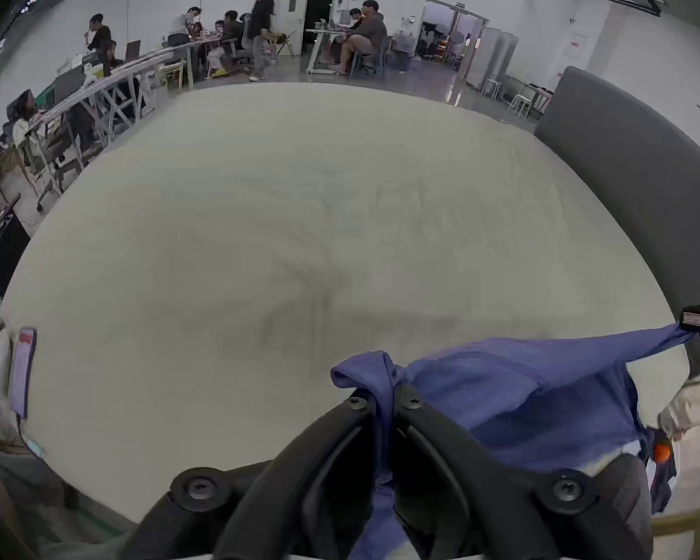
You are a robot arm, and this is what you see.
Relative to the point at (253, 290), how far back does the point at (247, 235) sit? It's 53 millimeters deeper.
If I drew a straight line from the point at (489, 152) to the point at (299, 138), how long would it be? I get 613 millimeters.
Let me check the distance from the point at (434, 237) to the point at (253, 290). Somewhere around 293 millimeters.
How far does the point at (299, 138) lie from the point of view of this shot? 573 millimeters or so.
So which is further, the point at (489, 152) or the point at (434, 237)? Farther: the point at (489, 152)
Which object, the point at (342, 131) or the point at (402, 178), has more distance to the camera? The more distant is the point at (342, 131).
